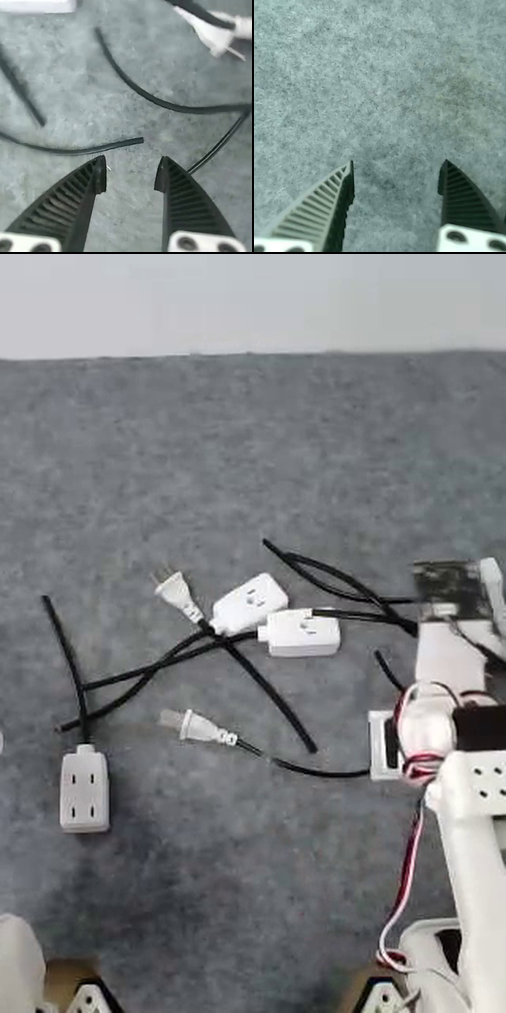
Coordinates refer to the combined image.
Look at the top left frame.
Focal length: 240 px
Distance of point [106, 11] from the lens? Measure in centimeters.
~15.1 centimeters

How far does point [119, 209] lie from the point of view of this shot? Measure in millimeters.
~170 millimeters

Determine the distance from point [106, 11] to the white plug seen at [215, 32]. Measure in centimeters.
~6.8 centimeters

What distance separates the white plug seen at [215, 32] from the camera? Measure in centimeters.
~14.1 centimeters

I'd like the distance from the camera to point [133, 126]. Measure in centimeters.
~16.1 centimeters

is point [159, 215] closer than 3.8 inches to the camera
no

